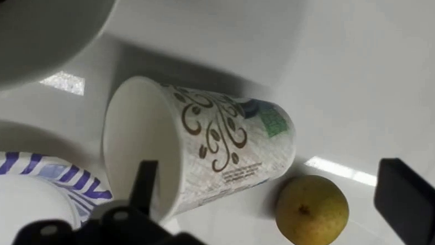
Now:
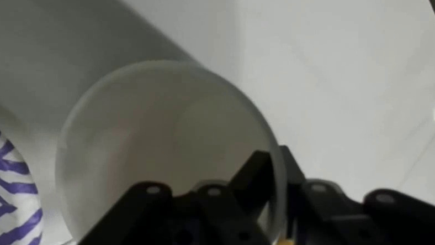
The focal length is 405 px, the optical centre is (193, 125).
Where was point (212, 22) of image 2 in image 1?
[242, 46]
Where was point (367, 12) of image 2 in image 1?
out of view
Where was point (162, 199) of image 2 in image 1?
on the gripper
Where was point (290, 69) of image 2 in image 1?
[320, 66]
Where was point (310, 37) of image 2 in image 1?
[338, 34]
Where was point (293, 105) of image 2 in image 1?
[326, 94]
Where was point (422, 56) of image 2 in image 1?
out of view
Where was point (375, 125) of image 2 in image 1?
[417, 94]
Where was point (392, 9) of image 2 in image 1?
out of view
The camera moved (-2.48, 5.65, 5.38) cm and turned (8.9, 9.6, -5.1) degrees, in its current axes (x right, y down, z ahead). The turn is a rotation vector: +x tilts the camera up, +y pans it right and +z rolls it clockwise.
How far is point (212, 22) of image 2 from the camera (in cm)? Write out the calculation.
Same point in image 1: (242, 46)
Lens distortion: small
Corrected for the turn = (242, 46) rotated by (-8.9, -9.6, 5.1) degrees = (177, 112)
Shift in y = 112 - 22 = 90 px
Pixels from centre = 112 - 125 = -13 px
Depth = (focal length · move down - pixels from centre · move ahead) / shift = (405 · 5.65 - (-13) · 5.38) / 90 = (2288.25 - (-69.94)) / 90 = 2358.19 / 90 = 26.2 cm
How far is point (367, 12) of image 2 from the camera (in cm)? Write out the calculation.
Same point in image 1: out of view, so can't triangulate
Estimated depth ≈ 35.9 cm
